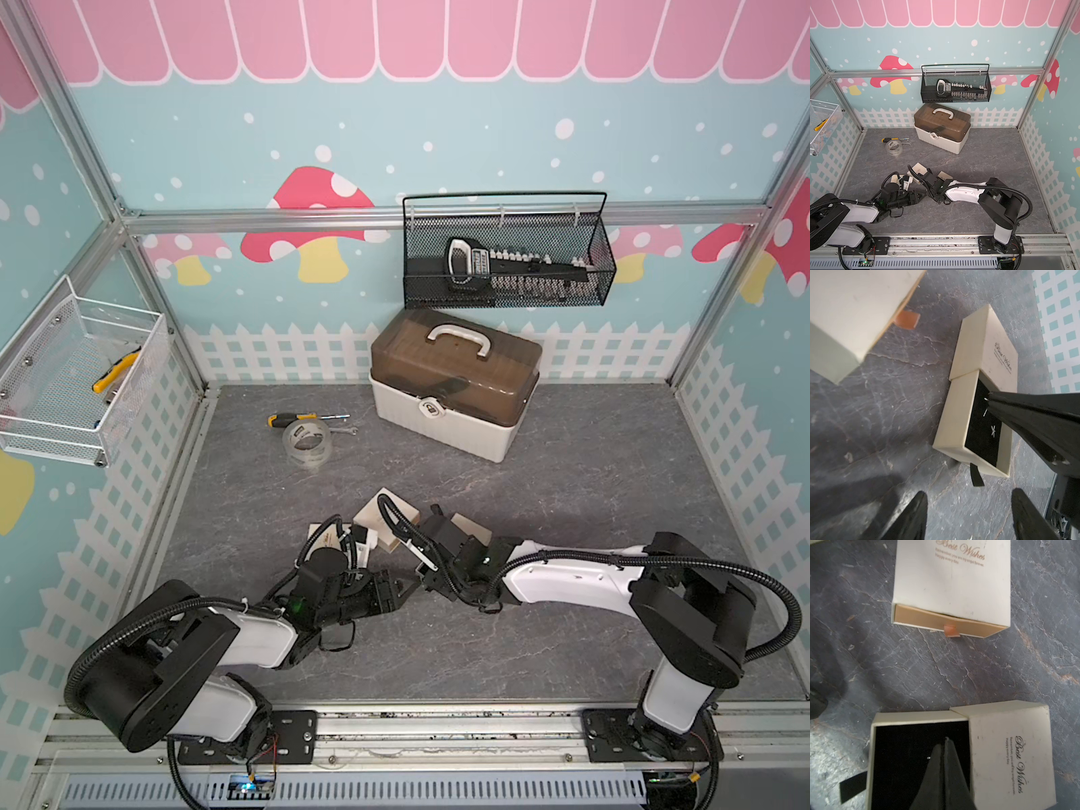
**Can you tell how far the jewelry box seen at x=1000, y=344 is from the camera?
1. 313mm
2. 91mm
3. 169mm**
3

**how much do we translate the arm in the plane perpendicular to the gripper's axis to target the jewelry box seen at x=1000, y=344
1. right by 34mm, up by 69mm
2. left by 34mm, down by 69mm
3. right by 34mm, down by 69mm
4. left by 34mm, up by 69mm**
1

